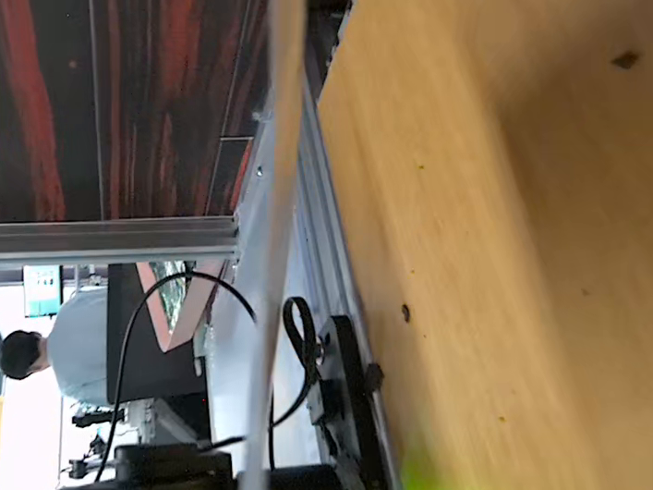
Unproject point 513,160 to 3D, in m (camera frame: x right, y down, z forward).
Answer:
(0.060, -0.028, 0.217)

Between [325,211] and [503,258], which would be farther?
[325,211]

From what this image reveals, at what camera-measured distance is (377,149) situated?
0.322 m

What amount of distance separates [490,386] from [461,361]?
19 millimetres

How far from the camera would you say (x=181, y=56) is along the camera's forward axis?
46.5 centimetres

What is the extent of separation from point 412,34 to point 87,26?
10.16 inches

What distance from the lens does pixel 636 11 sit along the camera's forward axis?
16.7 centimetres

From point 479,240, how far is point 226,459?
164 mm

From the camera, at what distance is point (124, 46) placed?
17.34 inches

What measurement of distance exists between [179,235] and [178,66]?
0.230 meters

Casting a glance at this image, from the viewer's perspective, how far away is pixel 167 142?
551mm

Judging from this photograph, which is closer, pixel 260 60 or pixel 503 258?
pixel 503 258

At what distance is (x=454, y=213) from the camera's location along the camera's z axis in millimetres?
254

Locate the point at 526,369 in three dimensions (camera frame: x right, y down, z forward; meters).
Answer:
(0.062, 0.036, 0.219)

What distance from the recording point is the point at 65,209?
60.5 centimetres

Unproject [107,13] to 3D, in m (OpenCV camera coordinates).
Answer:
(-0.156, -0.155, 0.410)

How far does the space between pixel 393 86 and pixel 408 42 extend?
0.078ft

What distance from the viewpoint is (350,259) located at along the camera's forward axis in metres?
0.365

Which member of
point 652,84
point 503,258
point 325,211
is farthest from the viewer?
point 325,211

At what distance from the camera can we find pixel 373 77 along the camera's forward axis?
320 millimetres

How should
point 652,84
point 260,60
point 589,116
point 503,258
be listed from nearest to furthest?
point 652,84
point 589,116
point 503,258
point 260,60

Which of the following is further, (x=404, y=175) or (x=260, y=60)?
(x=260, y=60)

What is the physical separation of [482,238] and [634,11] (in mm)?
89
